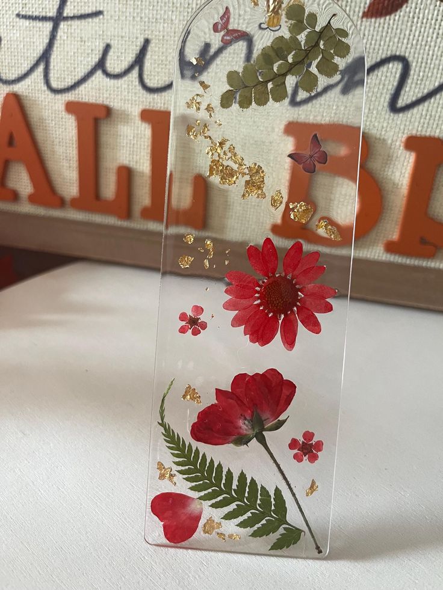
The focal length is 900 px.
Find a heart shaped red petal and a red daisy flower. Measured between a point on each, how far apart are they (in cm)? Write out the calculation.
Heart shaped red petal: at (177, 515), depth ≈ 22.2 cm
Red daisy flower: at (277, 295), depth ≈ 21.7 cm
Offset across the image ≈ 6.0 cm
Depth offset = 22.2 − 21.7 = 0.5 cm
Straight-line distance = √(offset across the image² + depth offset²) = √(6.0² + 0.5²) = 6.0 cm
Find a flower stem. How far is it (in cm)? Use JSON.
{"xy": [290, 488], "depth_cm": 22.4}
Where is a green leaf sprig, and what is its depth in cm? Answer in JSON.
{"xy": [228, 492], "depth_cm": 22.1}
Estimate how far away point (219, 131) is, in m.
0.212
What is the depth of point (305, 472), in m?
0.227
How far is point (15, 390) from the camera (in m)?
0.278
